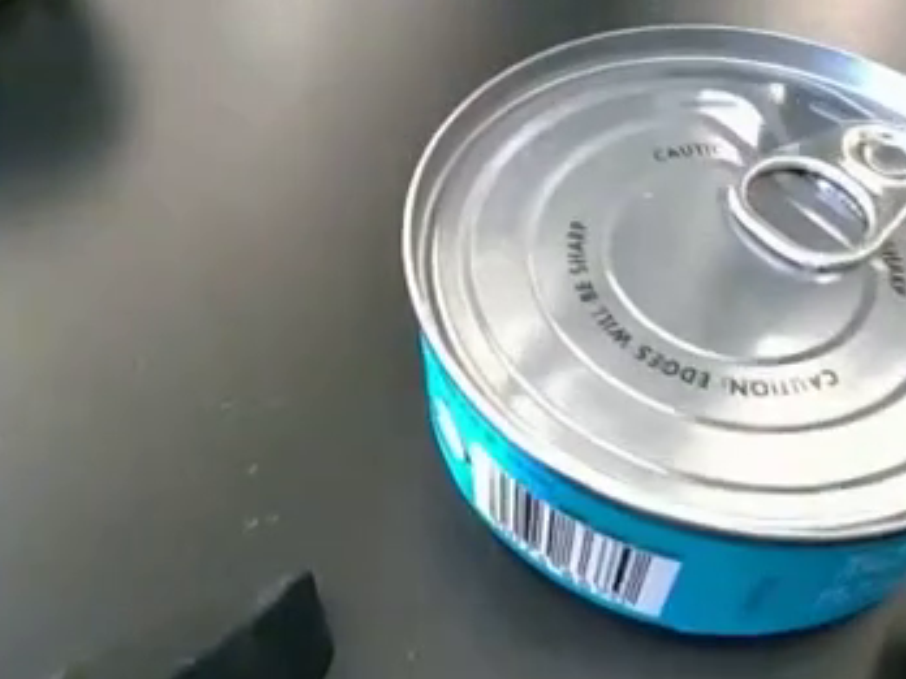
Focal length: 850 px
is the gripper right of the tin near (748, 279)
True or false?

False.

